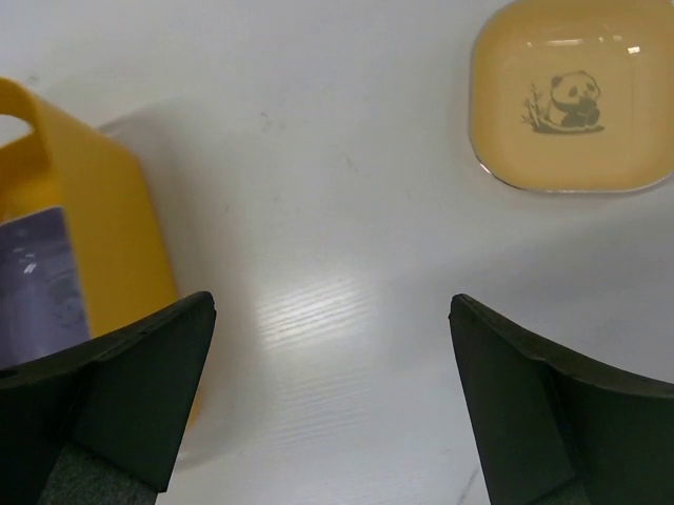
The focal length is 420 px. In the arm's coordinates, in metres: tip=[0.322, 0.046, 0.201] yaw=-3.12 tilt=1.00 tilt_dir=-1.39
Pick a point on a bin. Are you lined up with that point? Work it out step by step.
Bin: at (100, 200)
Spot straight below the gripper: (397, 298)
Error right in the picture ≈ -0.204 m
Error up in the picture ≈ 0.070 m
Picture right, in the arm's axes = (cos(yaw), sin(yaw)) = (cos(-3.12), sin(-3.12)) = (-1.000, -0.022)
Picture up, in the arm's axes = (-sin(yaw), cos(yaw)) = (0.022, -1.000)
Move = error right * picture right + error up * picture up = -0.204 * (-1.000, -0.022) + 0.070 * (0.022, -1.000) = (0.206, -0.066) m
Goal = tip + move = (0.322, 0.046) + (0.206, -0.066) = (0.528, -0.020) m
Length of the move = sqrt(0.206^2 + (-0.066)^2) = 0.216 m
Lined up (within 0.02 m)? 0.216 >= 0.02, so no
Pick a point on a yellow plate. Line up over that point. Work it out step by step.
Yellow plate: at (569, 100)
Spot straight below the gripper: (397, 298)
Error right in the picture ≈ 0.131 m
Error up in the picture ≈ 0.149 m
Picture right, in the arm's axes = (cos(yaw), sin(yaw)) = (cos(-3.12), sin(-3.12)) = (-1.000, -0.022)
Picture up, in the arm's axes = (-sin(yaw), cos(yaw)) = (0.022, -1.000)
Move = error right * picture right + error up * picture up = 0.131 * (-1.000, -0.022) + 0.149 * (0.022, -1.000) = (-0.128, -0.152) m
Goal = tip + move = (0.322, 0.046) + (-0.128, -0.152) = (0.194, -0.106) m
Length of the move = sqrt((-0.128)^2 + (-0.152)^2) = 0.199 m
Lined up before moving (within 0.02 m)? 0.199 >= 0.02, so no
